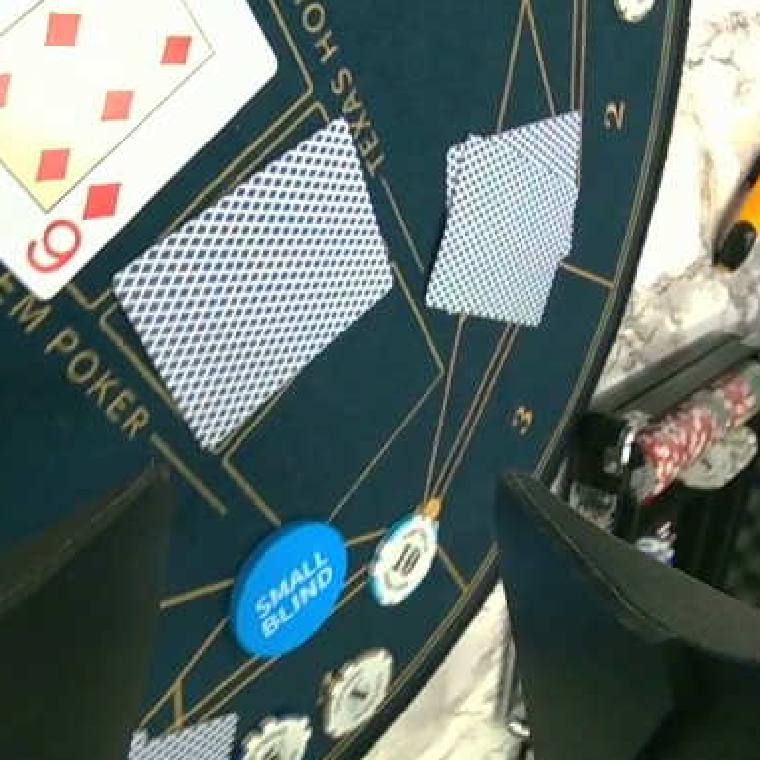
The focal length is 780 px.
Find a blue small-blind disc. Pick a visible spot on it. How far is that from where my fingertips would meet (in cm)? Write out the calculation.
Where the fingertips would meet: pixel (331, 486), depth ≈ 14.9 cm
Blue small-blind disc: pixel (287, 586), depth ≈ 26.6 cm
Ahead = object depth − fingertip depth = 26.6 − 14.9 = 11.7 cm
Right of the fingertips ≈ -2.0 cm
Down from the fingertips ≈ 5.0 cm
Straight-line distance = √(ahead² + right² + down²) = √(11.7² + (-2.0)² + 5.0²) = 12.9 cm
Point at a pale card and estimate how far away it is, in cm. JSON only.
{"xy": [64, 62], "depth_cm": 16.6}
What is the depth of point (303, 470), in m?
0.262
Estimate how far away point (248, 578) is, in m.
0.252
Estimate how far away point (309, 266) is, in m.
0.237
